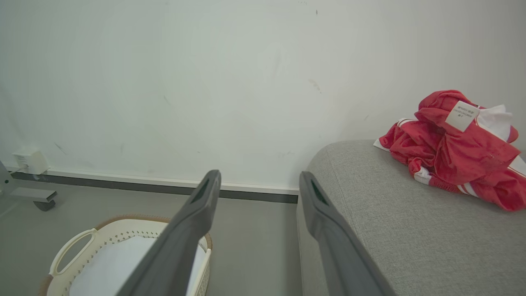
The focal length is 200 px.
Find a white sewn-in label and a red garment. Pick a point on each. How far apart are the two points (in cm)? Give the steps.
White sewn-in label: at (462, 114), depth: about 23.5 cm
Red garment: at (466, 161), depth: about 23.6 cm
Offset across the image: about 5.9 cm
Depth offset = 23.6 - 23.5 = 0.1 cm
Total distance = sqrt(offset across the image^2 + depth offset^2) = sqrt(5.9^2 + 0.1^2) = 5.9 cm
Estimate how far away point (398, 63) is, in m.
0.493
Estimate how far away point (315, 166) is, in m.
0.459
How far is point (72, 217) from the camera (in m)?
0.683
